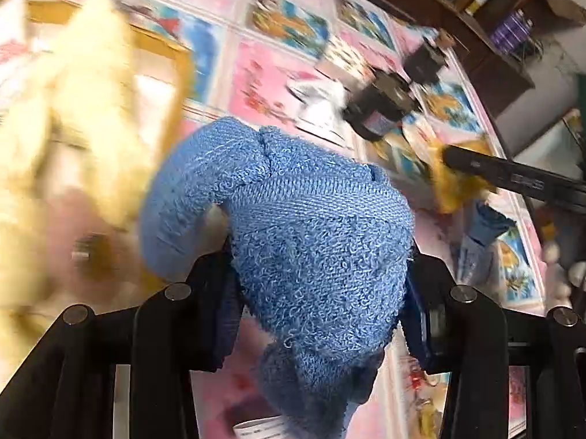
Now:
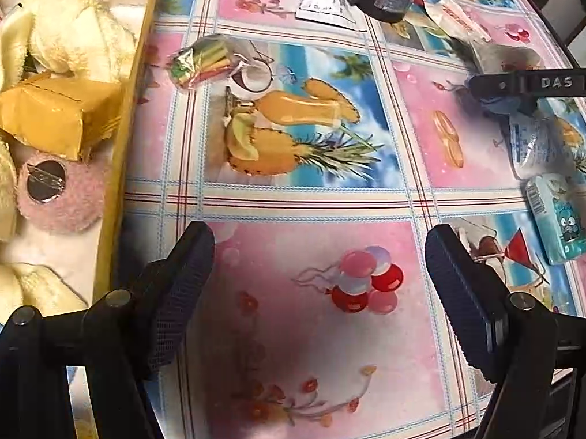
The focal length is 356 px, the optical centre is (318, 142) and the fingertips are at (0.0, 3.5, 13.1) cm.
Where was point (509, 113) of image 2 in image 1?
[461, 237]
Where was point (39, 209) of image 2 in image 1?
[63, 276]
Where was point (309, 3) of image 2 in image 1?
[309, 115]
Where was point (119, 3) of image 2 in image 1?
[141, 72]
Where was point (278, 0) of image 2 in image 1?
[282, 104]
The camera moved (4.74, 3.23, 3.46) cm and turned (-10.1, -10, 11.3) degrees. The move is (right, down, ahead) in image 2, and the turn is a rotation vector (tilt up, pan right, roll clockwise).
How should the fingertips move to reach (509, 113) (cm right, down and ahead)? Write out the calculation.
Same point in image 1: (461, 237)
Lens distortion: too large to triangulate
Estimated depth ≈ 28.1 cm
Right of the camera ≈ 16.8 cm
Down from the camera ≈ -2.6 cm
From the fingertips = (right, down, depth) - fingertips = (16.8, -2.6, 28.1) - (0.0, 3.5, 13.1) = (16.8, -6.1, 15.0) cm
Between the fingers? no
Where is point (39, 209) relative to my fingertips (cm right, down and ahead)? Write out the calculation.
Same point in image 1: (63, 276)
Lens distortion: too large to triangulate
Estimated depth ≈ 12.5 cm
Right of the camera ≈ -12.9 cm
Down from the camera ≈ 3.1 cm
From the fingertips = (right, down, depth) - fingertips = (-12.9, 3.1, 12.5) - (0.0, 3.5, 13.1) = (-12.9, -0.4, -0.6) cm
Between the fingers? no
